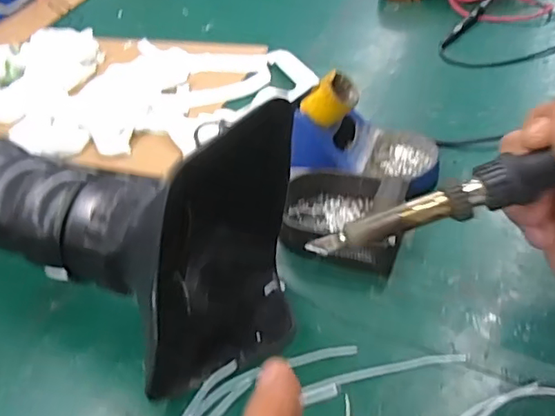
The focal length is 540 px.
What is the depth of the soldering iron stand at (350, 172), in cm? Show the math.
Edges: (342, 72), (293, 252)
Real size ≈ 15.2 cm
Size in pixels = √((342 - 293)² + (252 - 72)²) = 187 px
Distance from the camera = focal length × real size / size in pixels = 540 × 15.2 / 187 = 43.9 cm
